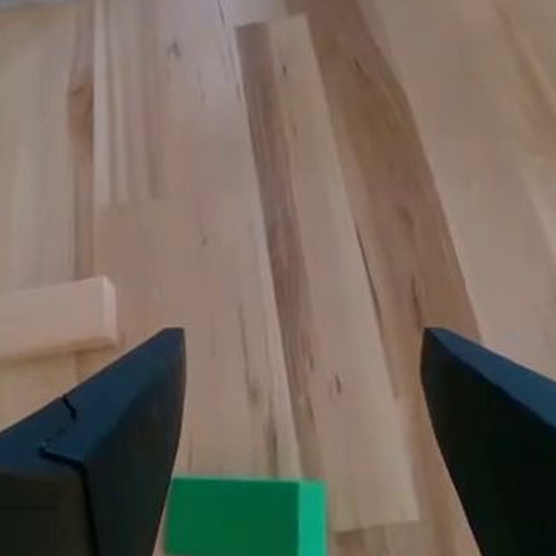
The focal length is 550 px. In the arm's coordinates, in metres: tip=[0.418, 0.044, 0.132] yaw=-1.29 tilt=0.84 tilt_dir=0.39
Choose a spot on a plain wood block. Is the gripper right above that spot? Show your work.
Plain wood block: pixel (46, 318)
Spot straight below the gripper: (324, 449)
Error right in the picture ≈ -0.125 m
Error up in the picture ≈ 0.057 m
Picture right, in the arm's axes = (cos(yaw), sin(yaw)) = (cos(-1.29), sin(-1.29)) = (0.277, -0.961)
Picture up, in the arm's axes = (-sin(yaw), cos(yaw)) = (0.961, 0.277)
Move = error right × picture right + error up × picture up = -0.125 × (0.277, -0.961) + 0.057 × (0.961, 0.277) = (0.020, 0.136) m
New position = tip + move = (0.418, 0.044) + (0.020, 0.136) = (0.438, 0.180) m
Distance to move = √(0.020² + 0.136²) = 0.137 m
Lined up (within 0.02 m)? 0.137 ≥ 0.02, so no
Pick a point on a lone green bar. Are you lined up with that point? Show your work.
Lone green bar: pixel (232, 521)
Spot straight below the gripper: (324, 449)
Error right in the picture ≈ -0.037 m
Error up in the picture ≈ -0.028 m
Picture right, in the arm's axes = (cos(yaw), sin(yaw)) = (cos(-1.29), sin(-1.29)) = (0.277, -0.961)
Picture up, in the arm's axes = (-sin(yaw), cos(yaw)) = (0.961, 0.277)
Move = error right × picture right + error up × picture up = -0.037 × (0.277, -0.961) + (-0.028) × (0.961, 0.277) = (-0.037, 0.028) m
New position = tip + move = (0.418, 0.044) + (-0.037, 0.028) = (0.381, 0.072) m
Distance to move = √((-0.037)² + 0.028²) = 0.046 m
Lined up (within 0.02 m)? 0.046 ≥ 0.02, so no
